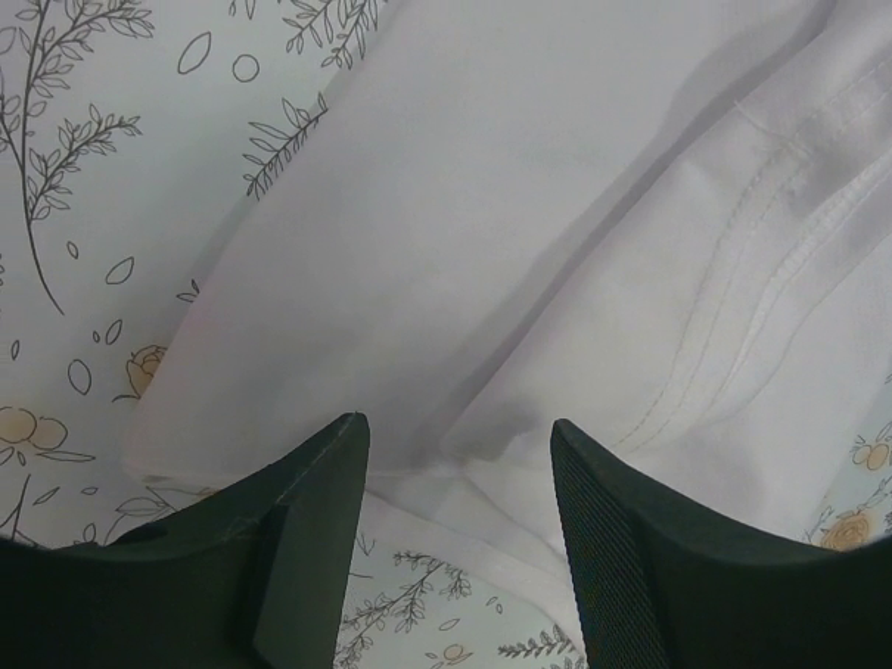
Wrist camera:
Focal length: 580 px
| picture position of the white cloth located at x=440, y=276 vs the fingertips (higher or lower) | Higher. |
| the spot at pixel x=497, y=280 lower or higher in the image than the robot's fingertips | Higher. |
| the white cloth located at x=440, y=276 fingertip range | 4.6 cm. |
